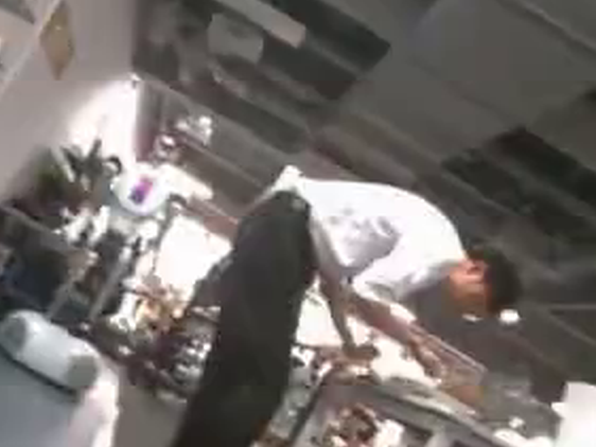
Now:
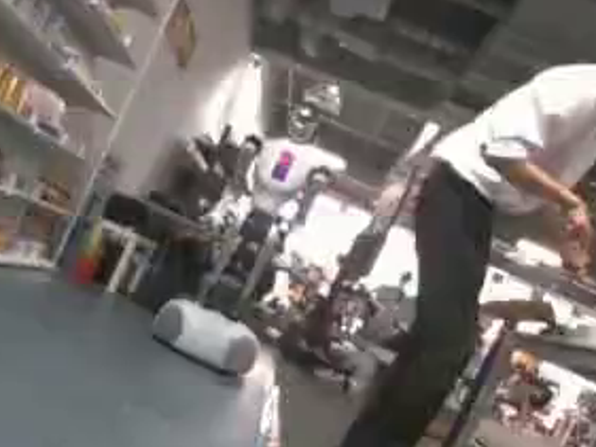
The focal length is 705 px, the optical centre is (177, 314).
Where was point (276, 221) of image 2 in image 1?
[133, 242]
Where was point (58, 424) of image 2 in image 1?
out of view
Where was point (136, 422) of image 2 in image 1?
out of view
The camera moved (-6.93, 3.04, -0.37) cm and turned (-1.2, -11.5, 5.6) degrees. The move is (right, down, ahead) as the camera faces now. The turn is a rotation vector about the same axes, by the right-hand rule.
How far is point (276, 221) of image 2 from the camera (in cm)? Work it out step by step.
Match in image 1: (133, 242)
Lens distortion: small
Without the rotation = (133, 242) rotated by (1.2, 11.5, -5.6) degrees = (267, 224)
Disparity in x = 267 − 276 = -9 px, too small to triangulate
Depth ≈ 384.5 cm
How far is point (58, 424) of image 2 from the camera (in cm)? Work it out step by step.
Match in image 1: out of view, so can't triangulate
Depth ≈ 176.5 cm
